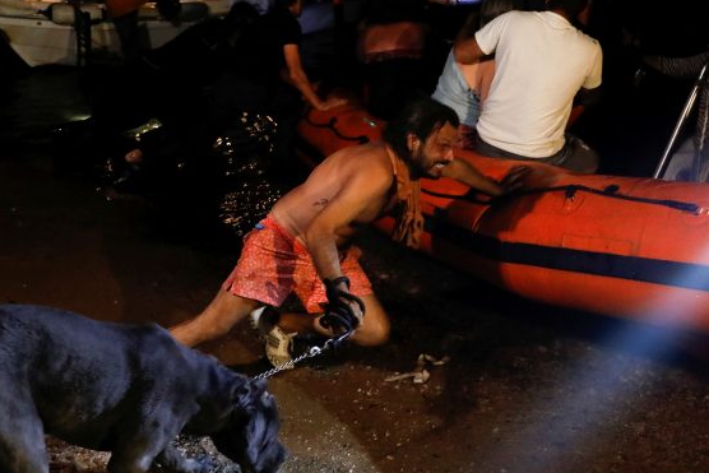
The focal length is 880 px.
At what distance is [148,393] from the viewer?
9.09 feet

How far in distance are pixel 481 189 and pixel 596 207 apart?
0.60 metres

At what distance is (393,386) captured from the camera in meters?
4.30

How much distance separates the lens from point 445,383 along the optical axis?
4342mm

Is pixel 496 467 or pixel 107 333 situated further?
pixel 496 467

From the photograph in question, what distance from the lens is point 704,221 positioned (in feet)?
13.1

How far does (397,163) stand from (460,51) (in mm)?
1522

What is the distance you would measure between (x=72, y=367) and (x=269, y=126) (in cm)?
531

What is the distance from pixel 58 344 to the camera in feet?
8.58

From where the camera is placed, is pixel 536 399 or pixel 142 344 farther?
pixel 536 399

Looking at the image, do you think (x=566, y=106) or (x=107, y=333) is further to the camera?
(x=566, y=106)

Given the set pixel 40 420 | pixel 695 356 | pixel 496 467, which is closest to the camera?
pixel 40 420

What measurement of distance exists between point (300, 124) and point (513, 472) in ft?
13.3

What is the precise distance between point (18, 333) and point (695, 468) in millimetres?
2723

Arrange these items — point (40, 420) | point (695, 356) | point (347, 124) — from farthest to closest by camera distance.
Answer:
point (347, 124) > point (695, 356) > point (40, 420)

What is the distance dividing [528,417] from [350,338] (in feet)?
3.44

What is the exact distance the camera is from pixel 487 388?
4294 mm

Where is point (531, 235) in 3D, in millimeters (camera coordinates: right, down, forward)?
(918, -7, 4517)

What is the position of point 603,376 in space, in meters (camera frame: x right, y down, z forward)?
(1.26, 0.71, 4.38)

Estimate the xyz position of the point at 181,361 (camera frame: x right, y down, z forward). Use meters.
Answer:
(-0.55, 0.40, 2.87)

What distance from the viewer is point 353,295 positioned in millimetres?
3954

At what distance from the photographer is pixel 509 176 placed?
16.3 feet

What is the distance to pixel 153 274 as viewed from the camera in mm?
5463
